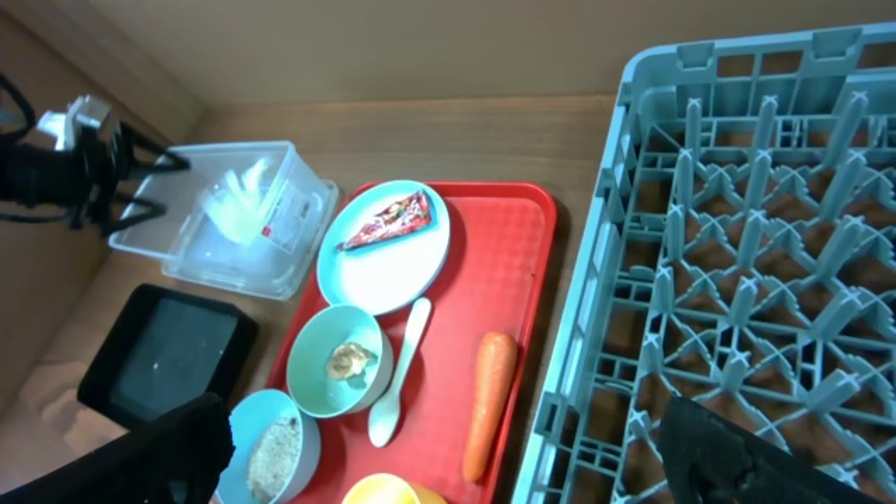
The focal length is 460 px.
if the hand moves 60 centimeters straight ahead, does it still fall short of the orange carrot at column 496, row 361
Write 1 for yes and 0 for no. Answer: 0
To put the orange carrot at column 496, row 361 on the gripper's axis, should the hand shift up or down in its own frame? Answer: Down
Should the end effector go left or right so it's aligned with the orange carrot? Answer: Right
